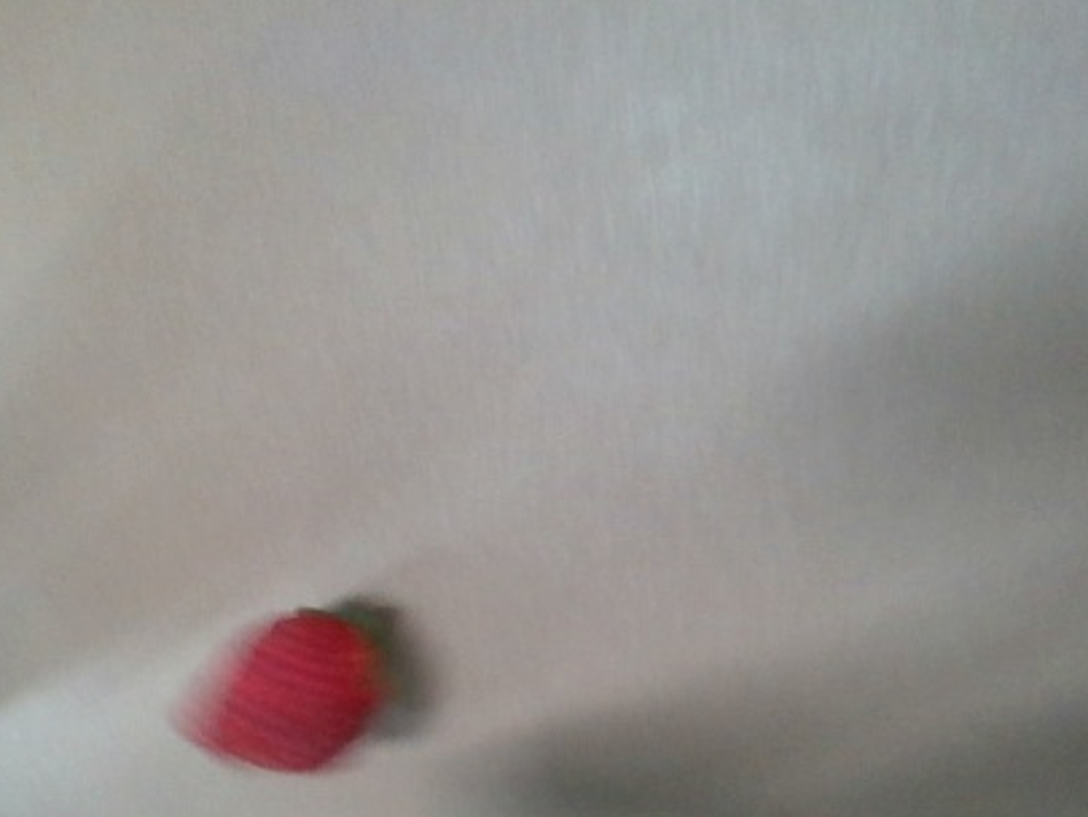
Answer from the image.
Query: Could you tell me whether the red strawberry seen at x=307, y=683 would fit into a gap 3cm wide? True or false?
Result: false
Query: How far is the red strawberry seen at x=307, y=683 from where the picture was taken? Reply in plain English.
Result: Roughly 20.2cm.
